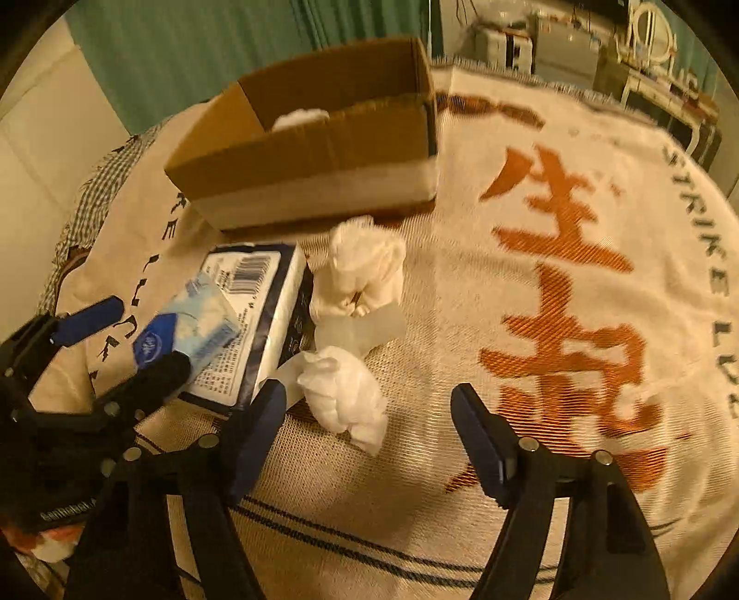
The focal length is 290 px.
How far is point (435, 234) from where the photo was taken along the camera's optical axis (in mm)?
215

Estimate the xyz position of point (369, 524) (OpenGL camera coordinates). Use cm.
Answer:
(0.0, -11.9, -12.6)

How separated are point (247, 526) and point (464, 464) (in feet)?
0.466

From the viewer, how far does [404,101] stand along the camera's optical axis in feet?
0.435

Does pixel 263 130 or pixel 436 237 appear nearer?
pixel 436 237

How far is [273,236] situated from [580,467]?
0.271 metres

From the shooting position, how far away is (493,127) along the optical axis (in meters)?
0.258

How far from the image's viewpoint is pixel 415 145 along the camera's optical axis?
16.1 cm

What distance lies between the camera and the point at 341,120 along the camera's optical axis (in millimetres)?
142

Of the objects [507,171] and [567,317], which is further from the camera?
[507,171]

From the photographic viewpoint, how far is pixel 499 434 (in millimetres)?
78

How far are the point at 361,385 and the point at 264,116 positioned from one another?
0.354m

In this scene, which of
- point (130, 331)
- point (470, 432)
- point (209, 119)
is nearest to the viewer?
point (470, 432)

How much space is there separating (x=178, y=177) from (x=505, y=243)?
0.268 metres

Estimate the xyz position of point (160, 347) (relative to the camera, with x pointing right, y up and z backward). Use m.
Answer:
(-0.115, -0.021, -0.125)

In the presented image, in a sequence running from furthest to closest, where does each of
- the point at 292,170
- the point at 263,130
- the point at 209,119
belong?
the point at 263,130 → the point at 209,119 → the point at 292,170

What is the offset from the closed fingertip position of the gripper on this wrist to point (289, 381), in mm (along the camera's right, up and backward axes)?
(-43, -1, -13)

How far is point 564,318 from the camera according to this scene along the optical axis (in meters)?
0.167

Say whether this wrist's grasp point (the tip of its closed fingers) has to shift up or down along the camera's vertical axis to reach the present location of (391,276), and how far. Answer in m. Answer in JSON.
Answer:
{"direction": "up", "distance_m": 0.056}

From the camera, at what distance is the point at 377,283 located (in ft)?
0.543

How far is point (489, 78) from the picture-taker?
31.5 cm

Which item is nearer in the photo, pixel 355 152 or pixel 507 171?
pixel 355 152

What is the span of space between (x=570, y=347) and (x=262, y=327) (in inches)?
7.77

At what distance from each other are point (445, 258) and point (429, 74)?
0.449 feet

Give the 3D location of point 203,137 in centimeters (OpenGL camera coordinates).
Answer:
(-16.3, 16.9, -20.7)

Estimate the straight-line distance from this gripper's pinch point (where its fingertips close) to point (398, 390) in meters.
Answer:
0.040

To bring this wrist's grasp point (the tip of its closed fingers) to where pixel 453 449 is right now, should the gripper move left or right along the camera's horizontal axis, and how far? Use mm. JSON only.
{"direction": "right", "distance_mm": 45}
